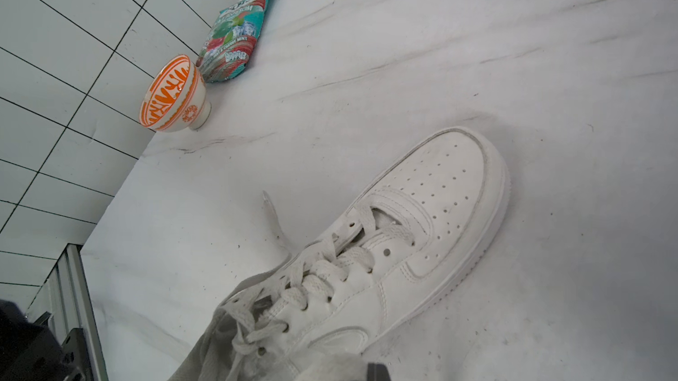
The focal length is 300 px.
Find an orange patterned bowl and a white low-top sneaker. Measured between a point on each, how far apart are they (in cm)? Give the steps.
Orange patterned bowl: at (175, 106), depth ≈ 40.4 cm
White low-top sneaker: at (294, 306), depth ≈ 15.5 cm
Offset in the image plane ≈ 28.0 cm
Depth offset = 40.4 - 15.5 = 24.9 cm
Straight-line distance = sqrt(offset in the image plane^2 + depth offset^2) = sqrt(28.0^2 + 24.9^2) = 37.5 cm
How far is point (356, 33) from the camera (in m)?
0.35
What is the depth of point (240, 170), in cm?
38.2
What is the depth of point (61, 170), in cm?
51.6
